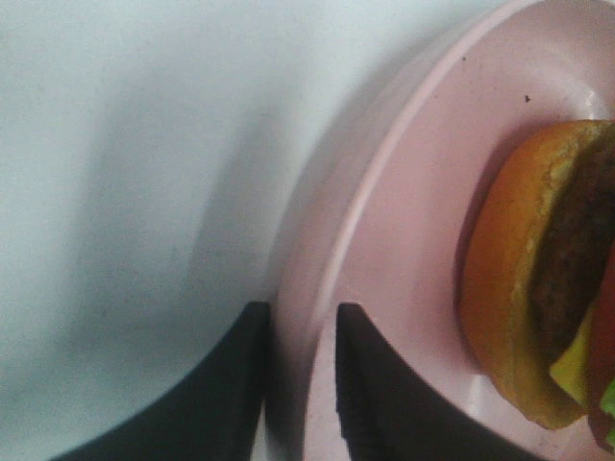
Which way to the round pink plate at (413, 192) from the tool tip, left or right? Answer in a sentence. To center on the round pink plate at (413, 192), the arm must translate right.
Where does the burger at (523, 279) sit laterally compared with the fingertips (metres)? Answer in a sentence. The lateral offset of the burger at (523, 279) from the gripper fingertips is 0.058 m right.
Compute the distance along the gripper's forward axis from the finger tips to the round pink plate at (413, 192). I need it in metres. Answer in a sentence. Along where the gripper points, the separation between its tips and the round pink plate at (413, 192) is 0.027 m.
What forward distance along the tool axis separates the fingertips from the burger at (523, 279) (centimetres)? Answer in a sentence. The remaining forward travel before the fingers are even with the burger at (523, 279) is 1.2 cm.
